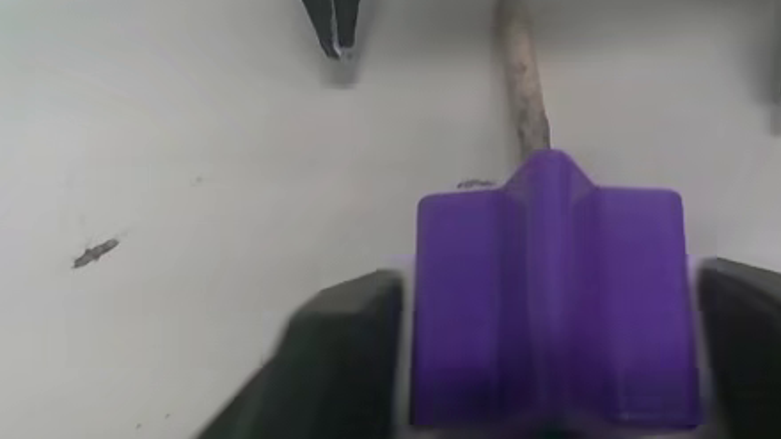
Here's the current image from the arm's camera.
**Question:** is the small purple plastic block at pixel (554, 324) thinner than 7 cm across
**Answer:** Yes

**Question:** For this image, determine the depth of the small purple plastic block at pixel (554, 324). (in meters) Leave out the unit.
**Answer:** 0.074

